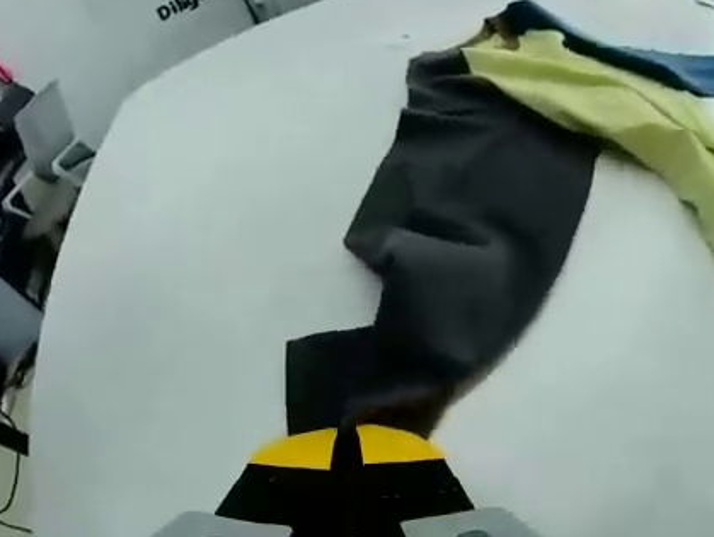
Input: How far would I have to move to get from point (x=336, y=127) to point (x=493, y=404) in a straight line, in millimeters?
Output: 240 mm
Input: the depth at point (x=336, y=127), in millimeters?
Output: 281 mm
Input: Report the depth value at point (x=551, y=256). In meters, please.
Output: 0.152 m
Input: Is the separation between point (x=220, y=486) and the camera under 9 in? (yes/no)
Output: yes
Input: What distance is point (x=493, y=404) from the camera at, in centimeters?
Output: 12.6 cm
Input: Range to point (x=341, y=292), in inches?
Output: 7.0 in
